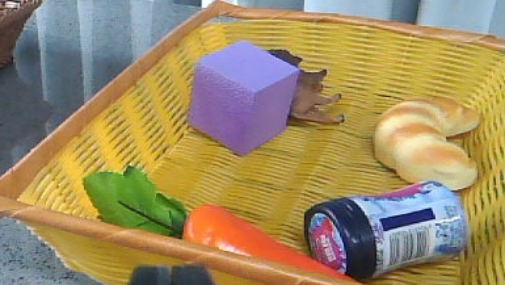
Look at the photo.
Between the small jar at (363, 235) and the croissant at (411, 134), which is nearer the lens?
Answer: the small jar
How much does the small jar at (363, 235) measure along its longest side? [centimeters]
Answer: around 8.9cm
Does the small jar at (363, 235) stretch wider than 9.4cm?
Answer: nope
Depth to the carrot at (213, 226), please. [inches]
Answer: around 14.1in
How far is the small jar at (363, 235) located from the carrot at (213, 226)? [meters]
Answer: around 0.083m
